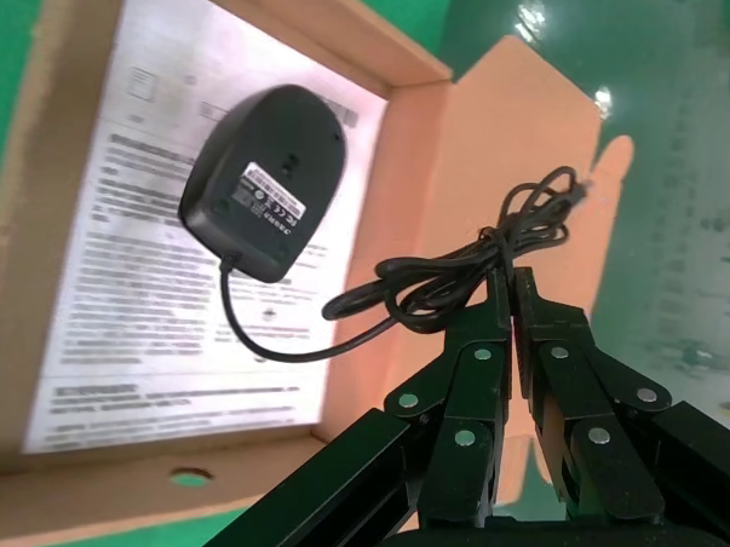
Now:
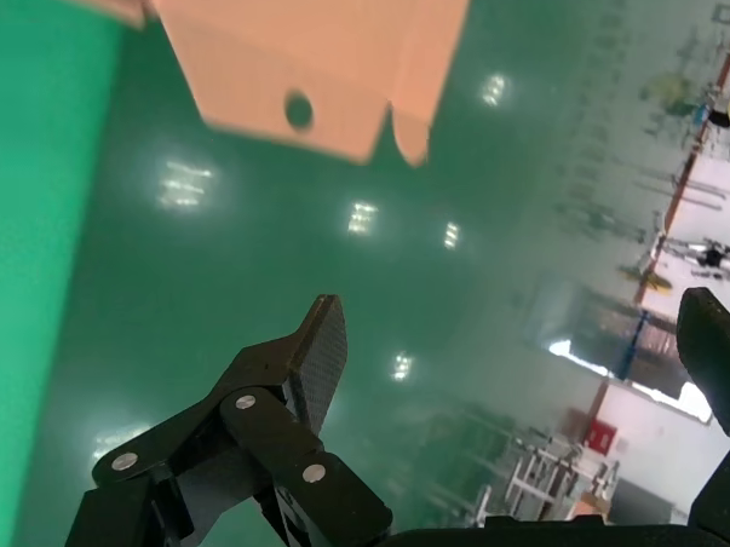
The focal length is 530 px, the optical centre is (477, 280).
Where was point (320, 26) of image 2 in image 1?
hidden
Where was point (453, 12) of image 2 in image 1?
hidden
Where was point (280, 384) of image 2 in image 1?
on the gripper
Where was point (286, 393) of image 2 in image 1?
on the gripper
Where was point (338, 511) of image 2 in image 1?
on the gripper
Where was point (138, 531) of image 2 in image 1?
on the gripper
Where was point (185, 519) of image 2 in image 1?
on the gripper
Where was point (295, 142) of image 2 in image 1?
hidden
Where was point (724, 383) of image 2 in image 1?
on the gripper
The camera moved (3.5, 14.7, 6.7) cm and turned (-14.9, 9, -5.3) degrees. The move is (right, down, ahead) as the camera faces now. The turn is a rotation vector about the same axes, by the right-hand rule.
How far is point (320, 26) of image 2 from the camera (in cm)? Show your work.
In image 1: hidden, so can't triangulate
Estimated depth ≈ 33.0 cm
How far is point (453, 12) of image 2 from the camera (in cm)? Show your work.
In image 1: hidden, so can't triangulate
Estimated depth ≈ 44.6 cm
